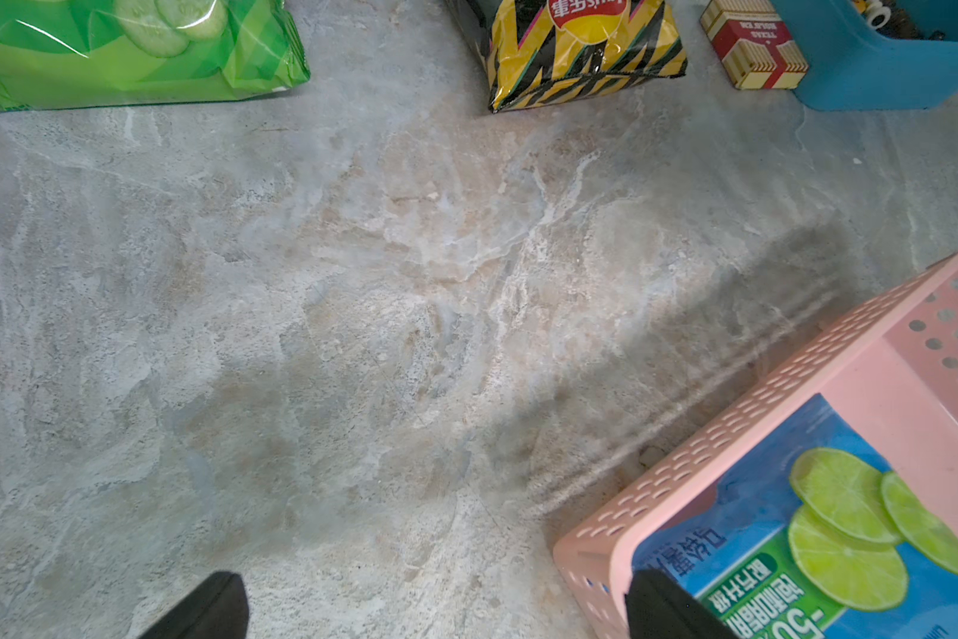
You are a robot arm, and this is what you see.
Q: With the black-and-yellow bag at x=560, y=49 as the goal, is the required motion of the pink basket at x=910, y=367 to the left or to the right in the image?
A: Left
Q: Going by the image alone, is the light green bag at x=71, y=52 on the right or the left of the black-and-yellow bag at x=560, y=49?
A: Left
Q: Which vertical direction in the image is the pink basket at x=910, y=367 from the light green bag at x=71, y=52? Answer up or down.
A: Down
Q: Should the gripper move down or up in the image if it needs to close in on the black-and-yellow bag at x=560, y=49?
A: Up
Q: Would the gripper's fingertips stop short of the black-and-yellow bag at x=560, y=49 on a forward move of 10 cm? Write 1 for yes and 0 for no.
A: 1
